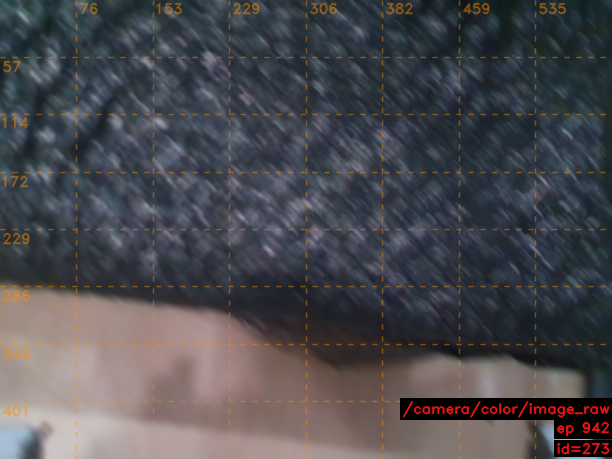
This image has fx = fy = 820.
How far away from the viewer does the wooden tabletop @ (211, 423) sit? ~309 millimetres
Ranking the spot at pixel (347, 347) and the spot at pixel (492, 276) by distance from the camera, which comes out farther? the spot at pixel (347, 347)
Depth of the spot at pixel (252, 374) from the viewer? ~316 millimetres
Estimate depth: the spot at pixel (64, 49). ~236 millimetres
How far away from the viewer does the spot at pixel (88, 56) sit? ~236 millimetres
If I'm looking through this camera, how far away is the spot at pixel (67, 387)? ~304 millimetres
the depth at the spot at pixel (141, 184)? ~227 millimetres
